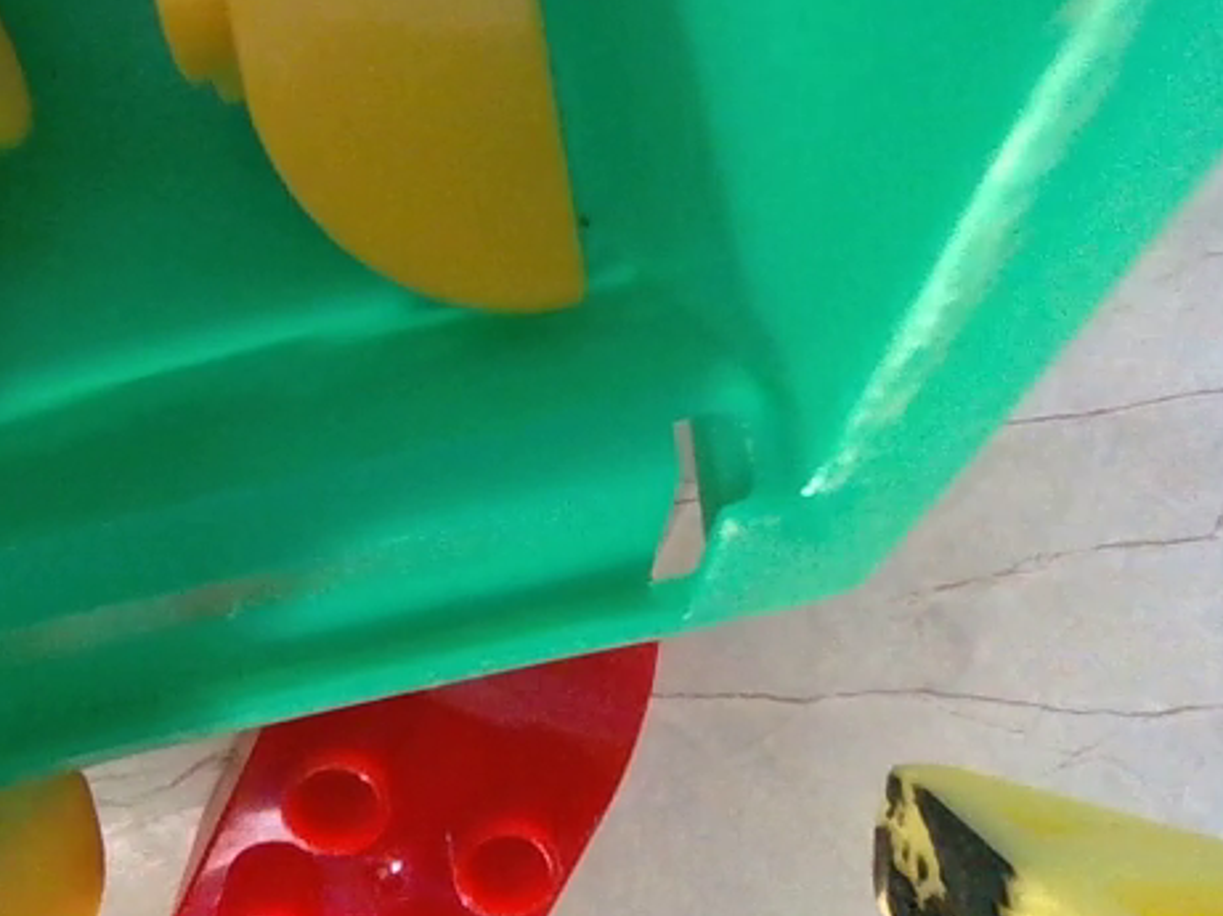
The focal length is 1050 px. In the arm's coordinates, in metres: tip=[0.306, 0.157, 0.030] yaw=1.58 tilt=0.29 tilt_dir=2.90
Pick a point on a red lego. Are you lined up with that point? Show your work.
Red lego: pixel (404, 850)
Spot straight below the gripper: (487, 821)
Error right in the image ~ -0.008 m
Error up in the image ~ -0.001 m
Image right, in the arm's axes = (cos(yaw), sin(yaw)) = (cos(1.58), sin(1.58)) = (-0.009, 1.000)
Image up, in the arm's axes = (-sin(yaw), cos(yaw)) = (-1.000, -0.009)
Move = error right * image right + error up * image up = -0.008 * (-0.009, 1.000) + (-0.001) * (-1.000, -0.009) = (0.001, -0.008) m
New position = tip + move = (0.306, 0.157) + (0.001, -0.008) = (0.307, 0.149) m
Distance to move = sqrt(0.001**2 + (-0.008)**2) = 0.008 m
Lined up (within 0.02 m)? 0.008 < 0.02, so yes
